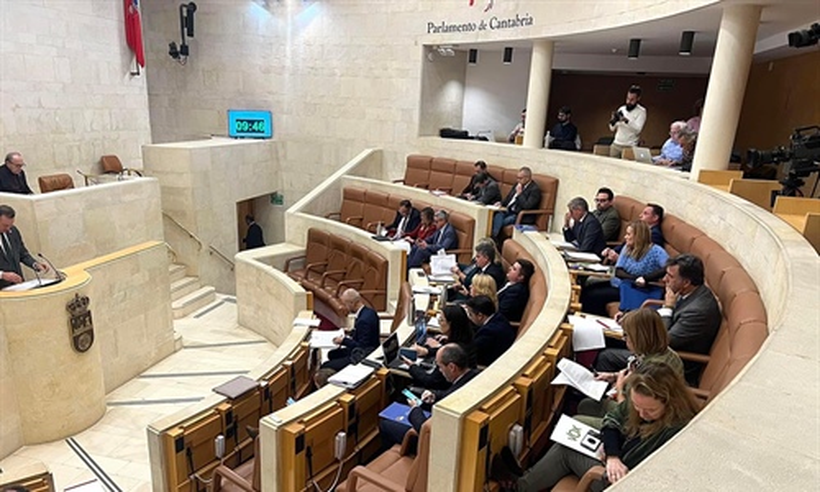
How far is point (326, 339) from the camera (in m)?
4.977
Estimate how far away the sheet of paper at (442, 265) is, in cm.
606.8
